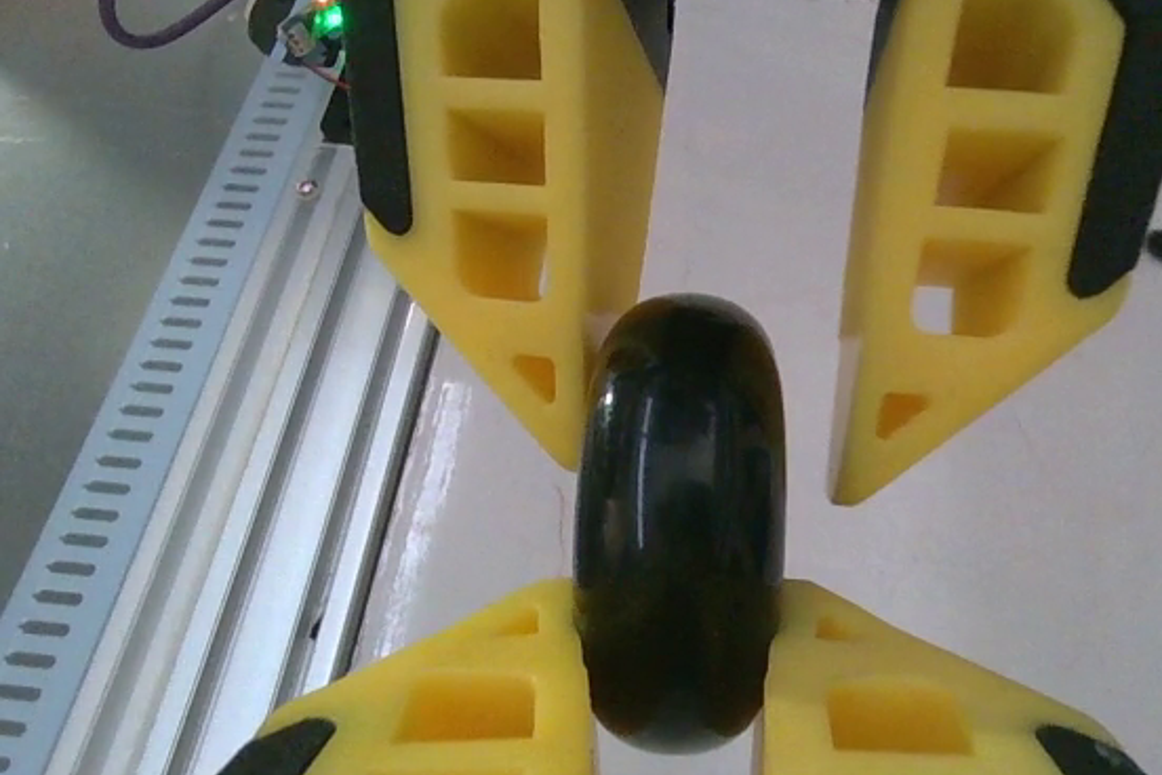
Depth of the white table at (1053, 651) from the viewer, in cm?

approx. 30.0 centimeters

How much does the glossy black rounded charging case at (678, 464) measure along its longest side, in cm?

approx. 4.3 centimeters

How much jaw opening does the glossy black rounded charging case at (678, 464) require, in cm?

approx. 1.9 centimeters

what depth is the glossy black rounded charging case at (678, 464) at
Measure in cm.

approx. 7.1 centimeters

